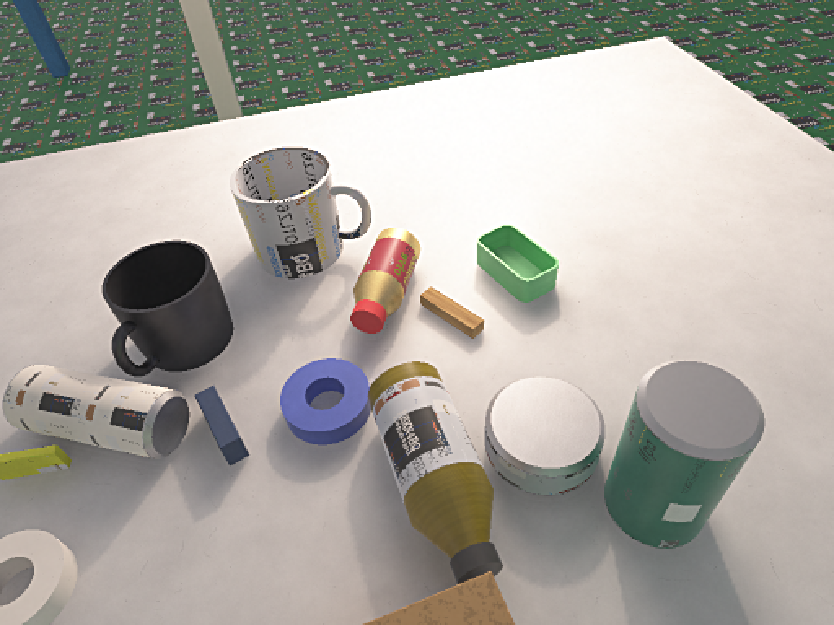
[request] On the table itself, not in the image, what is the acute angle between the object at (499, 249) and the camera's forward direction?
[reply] 29°
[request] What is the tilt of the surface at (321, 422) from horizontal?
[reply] 2°
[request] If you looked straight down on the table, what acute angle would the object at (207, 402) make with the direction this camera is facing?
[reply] 29°
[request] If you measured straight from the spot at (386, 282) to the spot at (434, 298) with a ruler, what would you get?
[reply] 51mm
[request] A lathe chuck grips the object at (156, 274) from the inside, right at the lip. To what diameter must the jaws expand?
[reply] 82mm
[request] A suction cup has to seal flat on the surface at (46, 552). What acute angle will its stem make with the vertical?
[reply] 0°
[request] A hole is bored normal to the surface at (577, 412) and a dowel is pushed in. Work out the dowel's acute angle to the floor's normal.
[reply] 0°
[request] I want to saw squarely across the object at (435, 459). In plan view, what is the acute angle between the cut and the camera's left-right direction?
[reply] 15°
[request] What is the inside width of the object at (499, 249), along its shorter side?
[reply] 40mm
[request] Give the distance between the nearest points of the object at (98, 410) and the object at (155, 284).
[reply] 7mm
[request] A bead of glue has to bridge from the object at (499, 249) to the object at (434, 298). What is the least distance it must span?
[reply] 49mm
